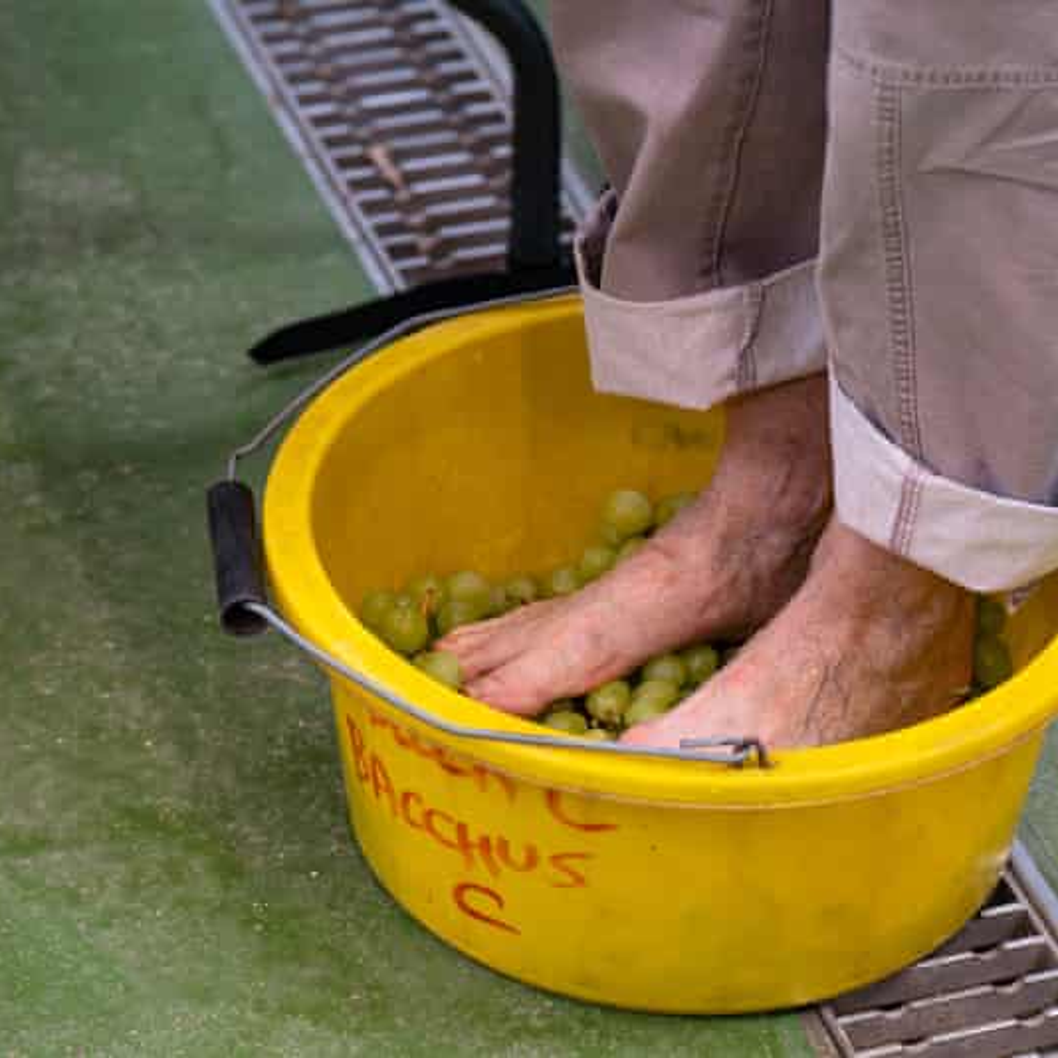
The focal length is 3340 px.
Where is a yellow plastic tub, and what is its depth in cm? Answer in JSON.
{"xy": [621, 821], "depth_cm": 144.1}
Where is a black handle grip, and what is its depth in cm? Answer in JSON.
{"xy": [236, 557], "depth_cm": 152.8}
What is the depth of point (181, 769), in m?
1.660
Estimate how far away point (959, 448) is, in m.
1.427
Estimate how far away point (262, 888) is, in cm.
159.8
